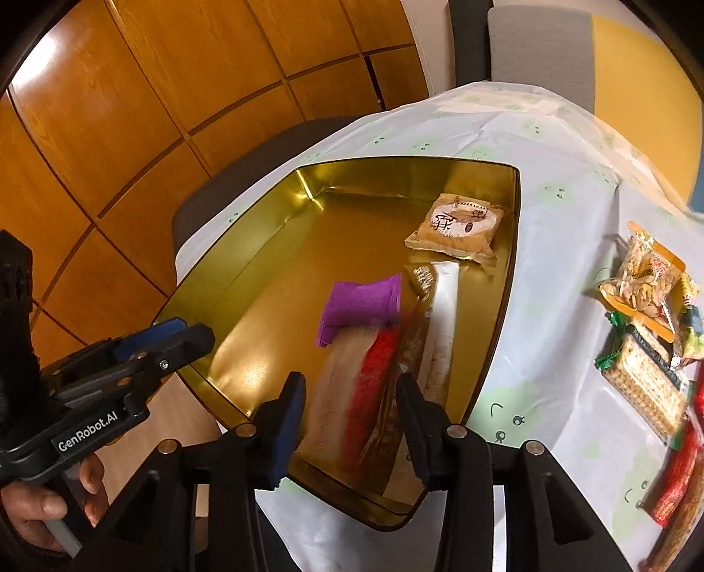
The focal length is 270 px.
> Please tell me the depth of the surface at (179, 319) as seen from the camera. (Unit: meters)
About 0.171 meters
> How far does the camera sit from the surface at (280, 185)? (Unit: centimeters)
About 31.1 centimeters
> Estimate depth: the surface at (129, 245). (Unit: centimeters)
About 62.5 centimeters
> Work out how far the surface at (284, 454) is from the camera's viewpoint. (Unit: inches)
About 2.9 inches
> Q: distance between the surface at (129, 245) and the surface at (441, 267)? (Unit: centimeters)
About 88.8 centimeters
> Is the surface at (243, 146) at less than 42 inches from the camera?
Yes
